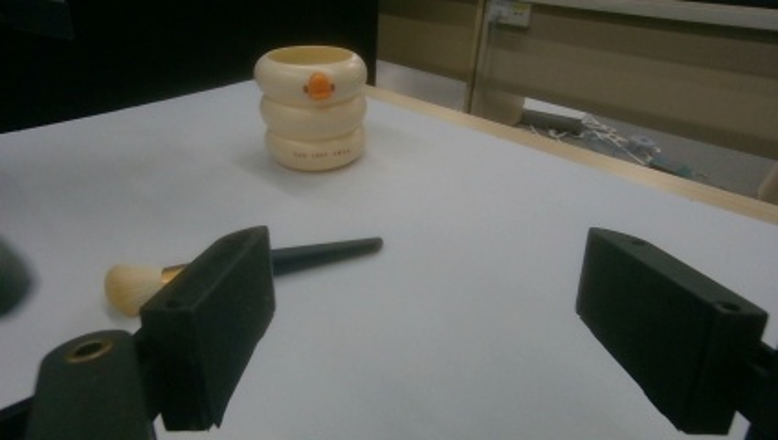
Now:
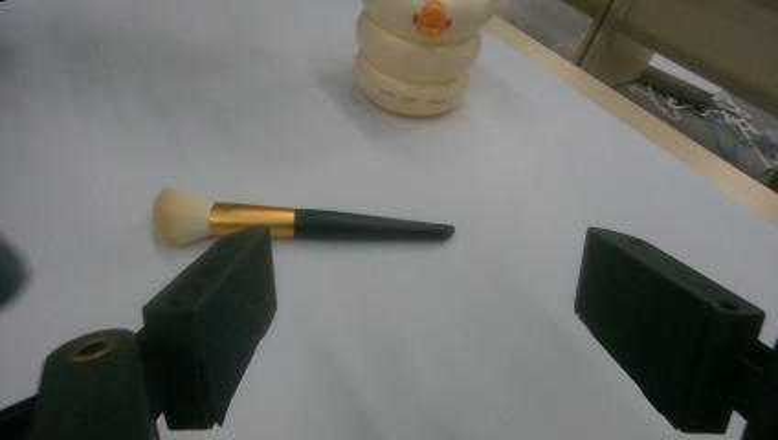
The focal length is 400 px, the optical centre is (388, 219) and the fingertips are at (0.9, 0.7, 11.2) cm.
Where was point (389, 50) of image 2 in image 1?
[291, 120]
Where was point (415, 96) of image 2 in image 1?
[323, 151]
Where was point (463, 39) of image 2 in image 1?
[349, 98]
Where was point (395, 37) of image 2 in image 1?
[293, 108]
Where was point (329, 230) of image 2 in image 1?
[274, 264]
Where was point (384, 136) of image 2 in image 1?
[304, 189]
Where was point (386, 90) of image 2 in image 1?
[297, 153]
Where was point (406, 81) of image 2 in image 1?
[312, 141]
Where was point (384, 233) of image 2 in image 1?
[323, 257]
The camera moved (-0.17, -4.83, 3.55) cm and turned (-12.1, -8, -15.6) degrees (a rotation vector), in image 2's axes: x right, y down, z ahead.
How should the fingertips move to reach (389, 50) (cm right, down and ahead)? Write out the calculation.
In image 1: (291, 120)
Lens distortion: small
Corrected for the turn = (291, 120) rotated by (12.1, 8, 15.6) degrees = (386, 11)
Parallax in y = 11 - 50 = -39 px
Pixels from centre = 11 - 219 = -208 px
Depth = (focal length * move down - pixels from centre * move ahead) / parallax = (400 * (-4.83) - (-208) * 3.55) / (-39) = (-1932 - (-738.4)) / (-39) = -1193.6 / (-39) = 30.6 cm
Right of the camera = (x - centre x) * depth / focal length = (389 - 388) * 30.6 / 400 = 0.1 cm
Down from the camera = (y - centre y) * depth / focal length = (50 - 219) * 30.6 / 400 = -12.9 cm
From the fingertips = (right, down, depth) - fingertips = (0.1, -12.9, 30.6) - (0.9, 0.7, 11.2) = (-0.8, -13.6, 19.4) cm
Between the fingers? no
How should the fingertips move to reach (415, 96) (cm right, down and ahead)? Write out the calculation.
In image 1: (323, 151)
Lens distortion: small
Corrected for the turn = (323, 151) rotated by (12.1, 8, 15.6) degrees = (410, 53)
Parallax in y = 53 - 96 = -43 px
Pixels from centre = 53 - 219 = -166 px
Depth = (focal length * move down - pixels from centre * move ahead) / parallax = (400 * (-4.83) - (-166) * 3.55) / (-43) = (-1932 - (-589.3)) / (-43) = -1342.7 / (-43) = 31.2 cm
Right of the camera = (x - centre x) * depth / focal length = (415 - 388) * 31.2 / 400 = 2.1 cm
Down from the camera = (y - centre y) * depth / focal length = (96 - 219) * 31.2 / 400 = -9.6 cm
From the fingertips = (right, down, depth) - fingertips = (2.1, -9.6, 31.2) - (0.9, 0.7, 11.2) = (1.2, -10.3, 20.0) cm
Between the fingers? no
